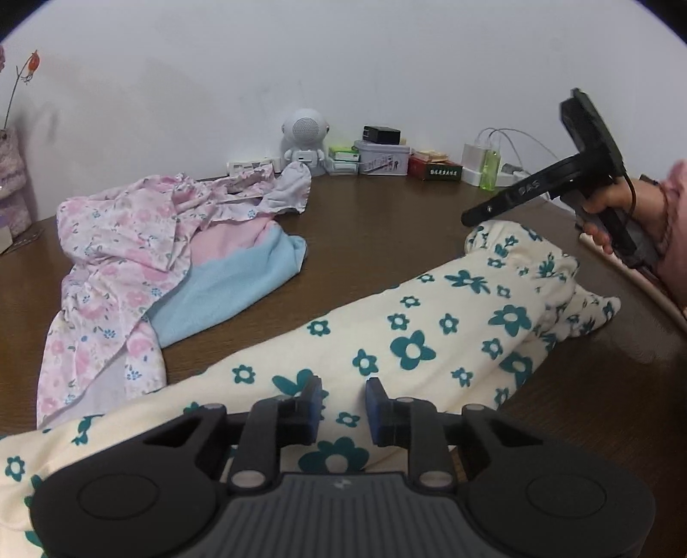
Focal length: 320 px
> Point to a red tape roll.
I can't answer that: there isn't a red tape roll in the photo.
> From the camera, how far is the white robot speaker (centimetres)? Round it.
around 53 cm
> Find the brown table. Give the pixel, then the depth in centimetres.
387,231, 37 cm
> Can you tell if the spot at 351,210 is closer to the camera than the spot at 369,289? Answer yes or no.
no
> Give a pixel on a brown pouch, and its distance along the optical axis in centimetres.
I can't answer that: there isn't a brown pouch in the photo.
